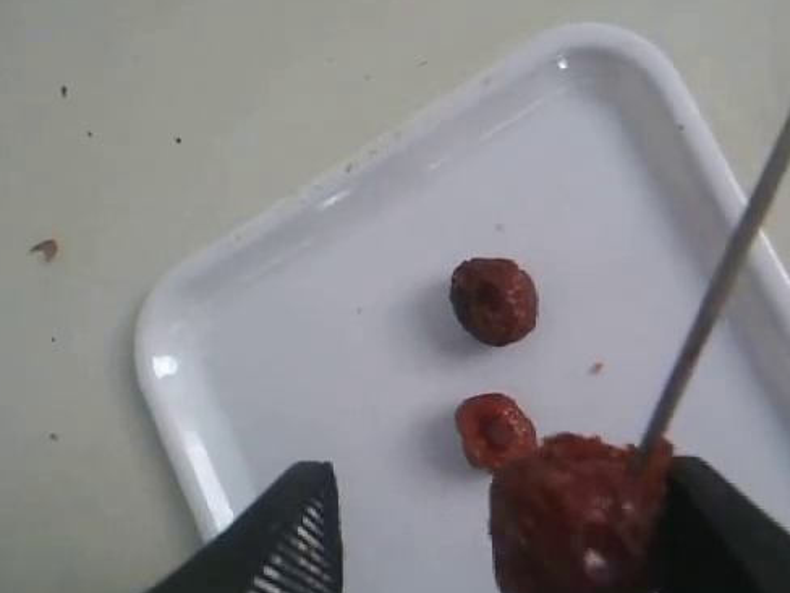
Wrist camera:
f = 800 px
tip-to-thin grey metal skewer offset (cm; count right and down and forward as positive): (7, -2, 10)
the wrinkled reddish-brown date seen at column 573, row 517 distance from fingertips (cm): 2
